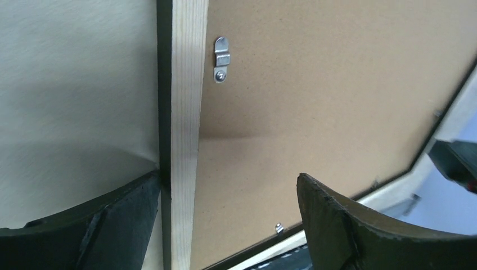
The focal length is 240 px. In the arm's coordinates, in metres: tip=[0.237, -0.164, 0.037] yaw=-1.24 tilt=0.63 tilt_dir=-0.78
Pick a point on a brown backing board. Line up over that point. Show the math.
Brown backing board: pixel (346, 70)
Going straight down, the gripper lands at: (212, 157)
Error right in the image ≈ 0.125 m
Error up in the image ≈ 0.042 m
Image right, in the arm's axes = (cos(yaw), sin(yaw)) = (cos(-1.24), sin(-1.24)) = (0.325, -0.946)
Image up, in the arm's axes = (-sin(yaw), cos(yaw)) = (0.946, 0.325)
Move = error right × image right + error up × image up = 0.125 × (0.325, -0.946) + 0.042 × (0.946, 0.325) = (0.080, -0.105) m
Goal = tip + move = (0.237, -0.164) + (0.080, -0.105) = (0.317, -0.269) m
Length of the move = √(0.080² + (-0.105)²) = 0.132 m
Lined up before the move (within 0.02 m)? 0.132 ≥ 0.02, so no
